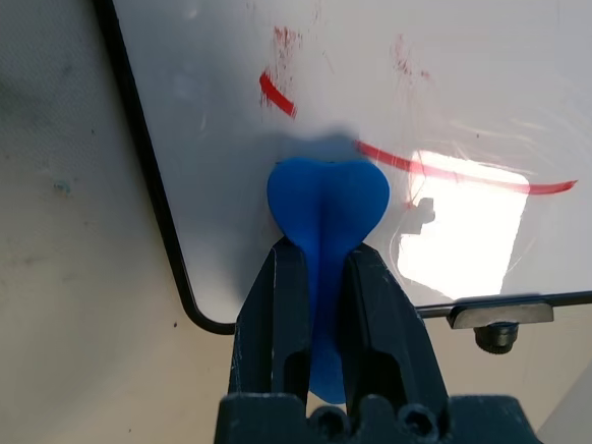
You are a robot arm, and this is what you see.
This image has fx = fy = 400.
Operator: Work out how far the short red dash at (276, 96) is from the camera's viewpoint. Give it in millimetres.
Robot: roughly 116 millimetres
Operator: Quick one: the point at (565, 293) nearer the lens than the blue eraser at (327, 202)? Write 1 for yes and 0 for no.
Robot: 0
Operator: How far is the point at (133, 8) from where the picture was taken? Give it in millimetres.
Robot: roughly 104 millimetres
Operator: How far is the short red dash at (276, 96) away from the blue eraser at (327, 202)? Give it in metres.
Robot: roughly 0.035 metres
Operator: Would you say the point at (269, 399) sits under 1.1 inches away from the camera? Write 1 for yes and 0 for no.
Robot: 0
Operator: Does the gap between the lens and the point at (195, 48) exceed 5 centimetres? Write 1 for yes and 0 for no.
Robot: 1
